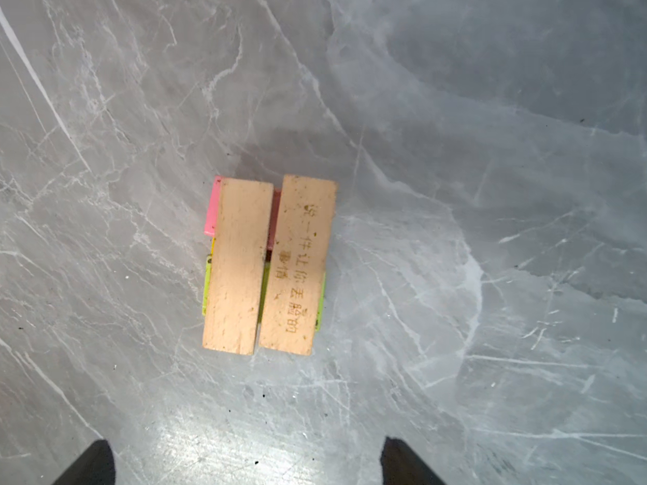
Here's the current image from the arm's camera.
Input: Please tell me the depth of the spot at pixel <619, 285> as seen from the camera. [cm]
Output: 22.6
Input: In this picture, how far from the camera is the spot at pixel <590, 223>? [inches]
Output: 8.8
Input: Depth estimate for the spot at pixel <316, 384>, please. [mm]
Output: 205
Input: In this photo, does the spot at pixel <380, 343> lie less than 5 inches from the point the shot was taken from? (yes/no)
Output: No
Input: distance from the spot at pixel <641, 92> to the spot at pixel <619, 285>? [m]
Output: 0.096
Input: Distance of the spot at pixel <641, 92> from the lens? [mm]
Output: 227
